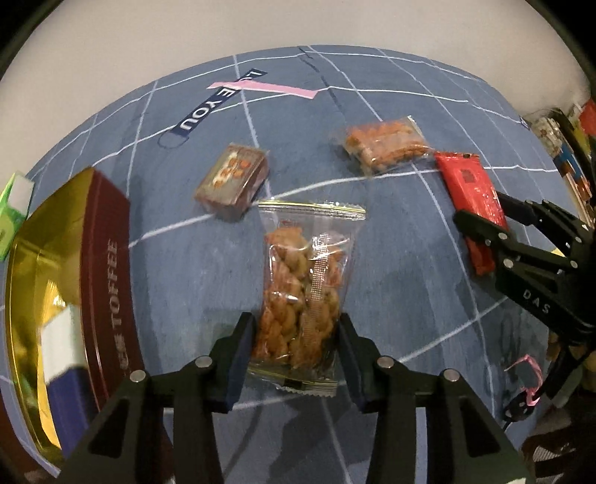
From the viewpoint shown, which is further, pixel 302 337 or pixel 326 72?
pixel 326 72

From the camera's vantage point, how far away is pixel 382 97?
0.646 feet

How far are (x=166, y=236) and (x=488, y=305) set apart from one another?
0.247 metres

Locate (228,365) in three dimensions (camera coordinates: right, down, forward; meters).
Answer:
(-0.024, 0.039, 0.074)

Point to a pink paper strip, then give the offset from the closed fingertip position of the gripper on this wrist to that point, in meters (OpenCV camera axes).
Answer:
(260, 89), offset (-0.036, -0.218, 0.068)

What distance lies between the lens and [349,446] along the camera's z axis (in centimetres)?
10.1

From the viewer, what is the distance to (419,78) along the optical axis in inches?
8.81

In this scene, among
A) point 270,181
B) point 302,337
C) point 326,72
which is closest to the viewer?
point 302,337

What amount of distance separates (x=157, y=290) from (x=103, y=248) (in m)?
0.048

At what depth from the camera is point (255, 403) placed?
112 mm

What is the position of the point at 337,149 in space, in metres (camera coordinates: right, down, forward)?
(0.035, -0.086, 0.167)

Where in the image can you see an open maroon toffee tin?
(75, 279)

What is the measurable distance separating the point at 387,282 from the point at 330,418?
9.1 centimetres

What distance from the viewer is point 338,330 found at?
4.08 inches

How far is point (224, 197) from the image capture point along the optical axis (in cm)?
12.9

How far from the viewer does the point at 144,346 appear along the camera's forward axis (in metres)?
0.121

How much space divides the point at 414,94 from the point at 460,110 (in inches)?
3.08

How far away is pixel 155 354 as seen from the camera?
0.120 meters

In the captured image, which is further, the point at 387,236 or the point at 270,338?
the point at 387,236
